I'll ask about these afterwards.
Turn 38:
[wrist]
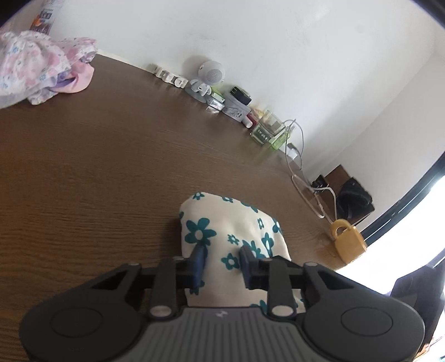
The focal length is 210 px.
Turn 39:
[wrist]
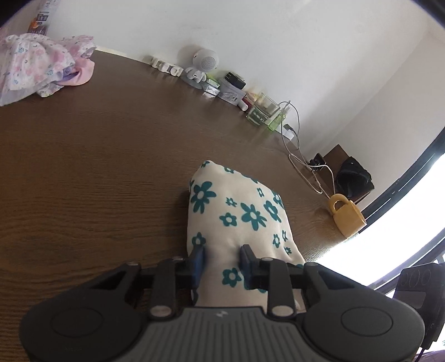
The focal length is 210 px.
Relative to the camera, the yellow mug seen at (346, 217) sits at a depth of 542 millimeters.
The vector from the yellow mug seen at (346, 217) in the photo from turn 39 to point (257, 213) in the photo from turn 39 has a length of 481 millimeters.
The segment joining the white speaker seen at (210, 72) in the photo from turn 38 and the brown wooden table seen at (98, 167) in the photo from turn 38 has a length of 501 millimeters.
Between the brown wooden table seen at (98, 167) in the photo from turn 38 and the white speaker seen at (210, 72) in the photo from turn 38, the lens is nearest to the brown wooden table.
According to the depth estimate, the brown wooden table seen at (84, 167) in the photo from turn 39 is 172 millimeters from the camera.
